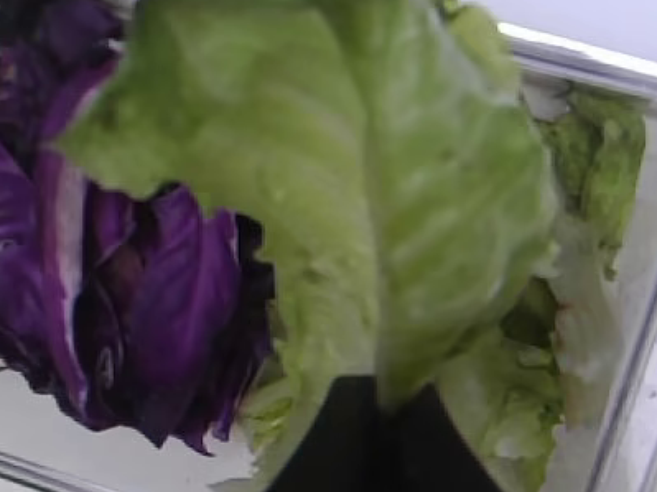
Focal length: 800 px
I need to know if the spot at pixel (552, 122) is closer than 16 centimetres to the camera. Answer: nope
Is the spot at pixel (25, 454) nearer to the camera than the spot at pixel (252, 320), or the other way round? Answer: the spot at pixel (252, 320)
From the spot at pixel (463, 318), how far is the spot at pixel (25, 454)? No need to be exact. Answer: approximately 20 centimetres
